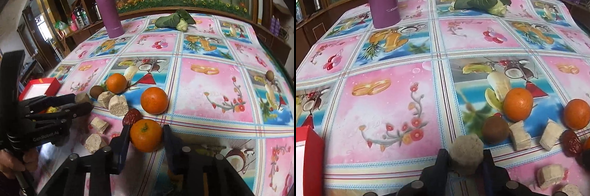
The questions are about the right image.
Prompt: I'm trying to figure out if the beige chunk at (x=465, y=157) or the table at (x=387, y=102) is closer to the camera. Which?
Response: Going with the beige chunk.

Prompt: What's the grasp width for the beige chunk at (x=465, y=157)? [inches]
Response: The beige chunk at (x=465, y=157): about 0.9 in.

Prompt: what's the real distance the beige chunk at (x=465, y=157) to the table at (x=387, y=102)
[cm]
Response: Roughly 10.8 cm.

